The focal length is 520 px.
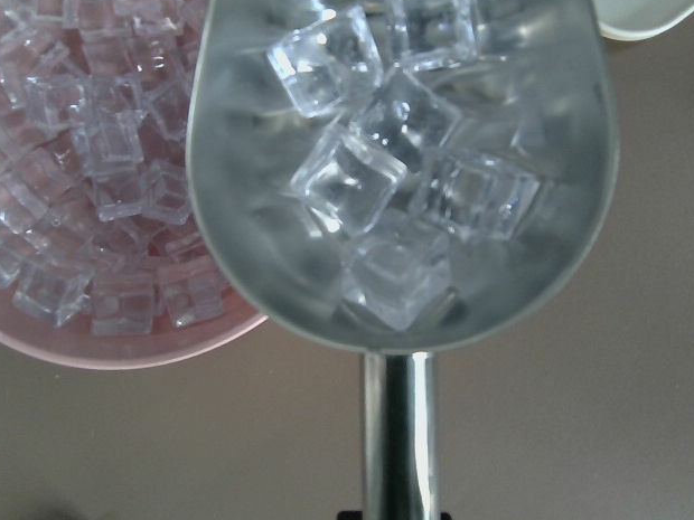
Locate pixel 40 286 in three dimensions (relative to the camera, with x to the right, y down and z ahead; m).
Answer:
(-0.132, 0.012, 0.224)

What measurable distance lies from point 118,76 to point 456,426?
242 mm

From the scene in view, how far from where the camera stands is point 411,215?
0.125 meters

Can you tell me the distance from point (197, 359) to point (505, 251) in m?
0.206

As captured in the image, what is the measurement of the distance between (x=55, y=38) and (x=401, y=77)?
0.641 ft

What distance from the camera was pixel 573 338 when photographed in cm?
26.7

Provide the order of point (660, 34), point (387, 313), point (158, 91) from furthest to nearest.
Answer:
point (660, 34), point (158, 91), point (387, 313)

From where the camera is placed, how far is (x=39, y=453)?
0.937ft

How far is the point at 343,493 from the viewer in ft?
0.890

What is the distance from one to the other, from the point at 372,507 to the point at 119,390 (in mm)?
228

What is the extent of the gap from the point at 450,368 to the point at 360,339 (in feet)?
0.575

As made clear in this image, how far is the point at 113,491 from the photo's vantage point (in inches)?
11.06

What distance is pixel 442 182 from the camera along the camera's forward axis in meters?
0.125

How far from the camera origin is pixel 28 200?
0.240m

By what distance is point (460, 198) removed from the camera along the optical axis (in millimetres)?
125

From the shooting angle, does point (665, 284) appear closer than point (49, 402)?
Yes

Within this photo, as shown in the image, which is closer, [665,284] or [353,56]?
[353,56]

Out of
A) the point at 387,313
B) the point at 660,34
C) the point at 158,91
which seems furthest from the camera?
the point at 660,34

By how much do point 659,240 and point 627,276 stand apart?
25 mm

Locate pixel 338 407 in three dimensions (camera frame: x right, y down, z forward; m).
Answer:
(-0.004, 0.078, 0.274)

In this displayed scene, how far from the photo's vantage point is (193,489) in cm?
27.8

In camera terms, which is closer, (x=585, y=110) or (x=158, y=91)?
(x=585, y=110)

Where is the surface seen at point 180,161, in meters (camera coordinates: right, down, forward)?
(-0.079, -0.047, 0.248)
